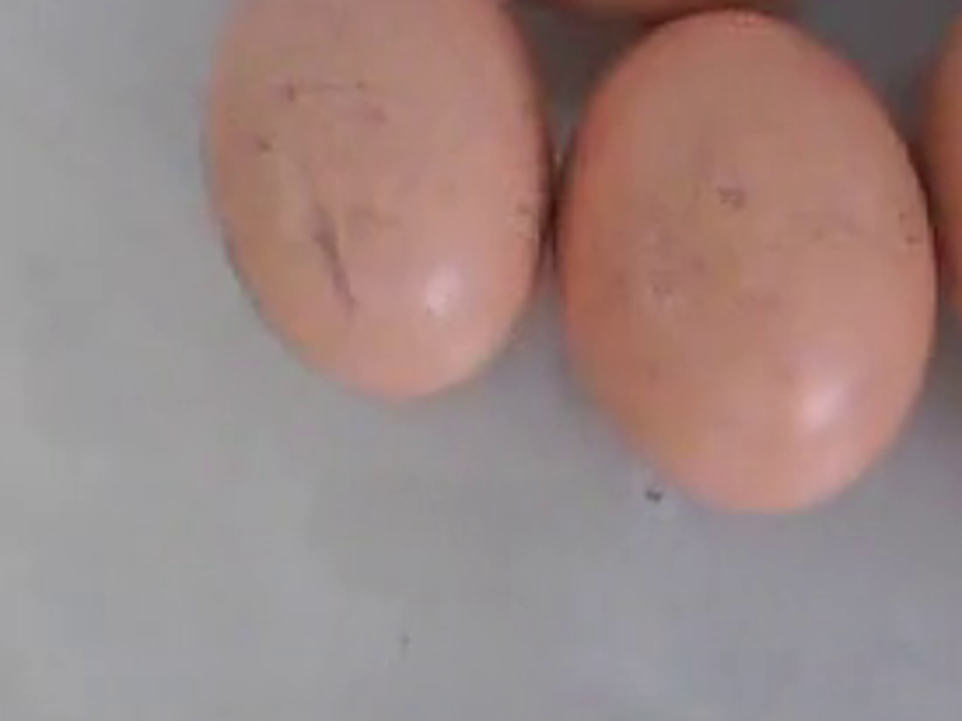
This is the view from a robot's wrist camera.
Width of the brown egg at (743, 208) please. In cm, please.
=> 4.1 cm
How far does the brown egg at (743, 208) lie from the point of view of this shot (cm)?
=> 19.0 cm
